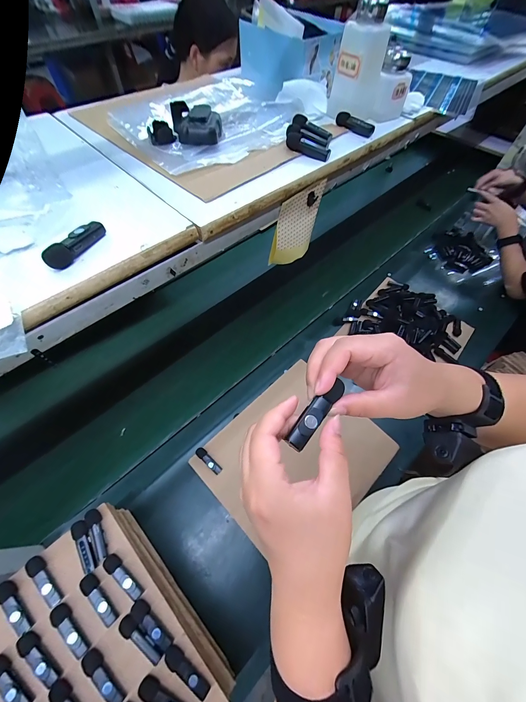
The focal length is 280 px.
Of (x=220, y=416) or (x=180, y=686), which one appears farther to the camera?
(x=220, y=416)

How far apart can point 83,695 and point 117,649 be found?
4.5 centimetres

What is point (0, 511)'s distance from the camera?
53.3 centimetres

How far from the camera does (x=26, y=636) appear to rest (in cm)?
33.8

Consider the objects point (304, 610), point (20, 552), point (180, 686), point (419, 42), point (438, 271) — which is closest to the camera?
point (304, 610)

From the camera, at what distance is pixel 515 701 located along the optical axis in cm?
13.0

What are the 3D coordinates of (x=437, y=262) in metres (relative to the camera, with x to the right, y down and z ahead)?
(0.581, -0.294, 0.937)

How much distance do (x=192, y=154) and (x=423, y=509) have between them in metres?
0.486

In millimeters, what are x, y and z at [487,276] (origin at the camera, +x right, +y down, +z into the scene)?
(723, -241, 905)

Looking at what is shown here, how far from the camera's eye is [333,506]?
0.605 feet

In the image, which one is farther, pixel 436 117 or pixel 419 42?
pixel 419 42

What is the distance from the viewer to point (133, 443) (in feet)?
2.322

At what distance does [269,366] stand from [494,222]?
0.852 metres

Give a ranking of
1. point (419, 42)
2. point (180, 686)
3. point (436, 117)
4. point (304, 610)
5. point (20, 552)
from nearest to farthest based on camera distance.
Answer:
point (304, 610), point (180, 686), point (20, 552), point (436, 117), point (419, 42)

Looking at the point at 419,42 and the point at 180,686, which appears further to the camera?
the point at 419,42

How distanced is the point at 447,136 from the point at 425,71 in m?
0.820

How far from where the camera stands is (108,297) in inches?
11.20

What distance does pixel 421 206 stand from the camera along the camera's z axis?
1.086 meters

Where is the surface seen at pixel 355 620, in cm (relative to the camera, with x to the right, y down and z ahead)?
(7.1, 20.8, 21.7)

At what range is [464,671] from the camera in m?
0.147

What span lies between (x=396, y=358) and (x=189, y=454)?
0.515m

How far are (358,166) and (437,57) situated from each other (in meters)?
0.469

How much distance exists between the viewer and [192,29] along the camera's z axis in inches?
32.39
